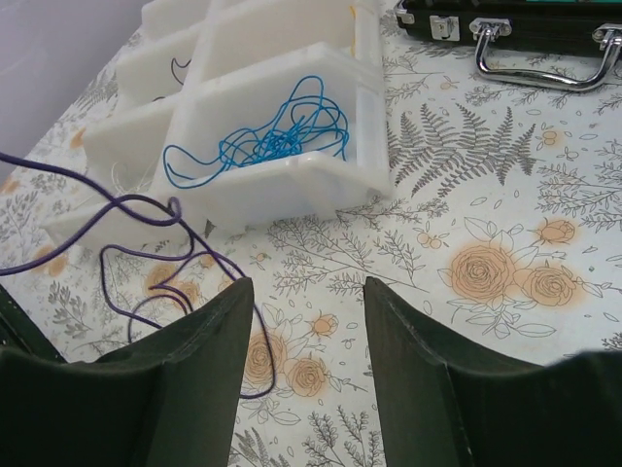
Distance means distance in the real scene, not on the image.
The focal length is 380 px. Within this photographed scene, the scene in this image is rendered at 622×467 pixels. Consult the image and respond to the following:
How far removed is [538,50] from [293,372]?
33.6 centimetres

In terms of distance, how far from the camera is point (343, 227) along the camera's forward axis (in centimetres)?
32.1

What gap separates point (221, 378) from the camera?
0.097 metres

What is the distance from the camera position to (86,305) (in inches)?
15.77

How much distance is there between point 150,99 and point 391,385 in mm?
528

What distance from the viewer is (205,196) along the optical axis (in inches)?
11.72

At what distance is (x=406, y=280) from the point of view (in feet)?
0.911

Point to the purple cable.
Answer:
[146,209]

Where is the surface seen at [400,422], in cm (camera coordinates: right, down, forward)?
(2.1, 4.3, 8.8)

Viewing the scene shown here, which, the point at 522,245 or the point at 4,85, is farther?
the point at 4,85

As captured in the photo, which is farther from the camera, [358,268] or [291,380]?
[358,268]

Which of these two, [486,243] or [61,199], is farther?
[61,199]

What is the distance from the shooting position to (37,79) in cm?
66.5

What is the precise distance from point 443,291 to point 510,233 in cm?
6.2

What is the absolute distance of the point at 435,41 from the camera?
38.1 centimetres

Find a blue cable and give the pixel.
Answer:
(272, 136)

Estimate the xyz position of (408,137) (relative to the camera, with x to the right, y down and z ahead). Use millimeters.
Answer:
(87, -89, 340)

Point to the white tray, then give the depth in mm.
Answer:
(292, 183), 280 mm

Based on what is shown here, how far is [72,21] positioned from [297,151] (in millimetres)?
608

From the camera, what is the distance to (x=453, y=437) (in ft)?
0.198
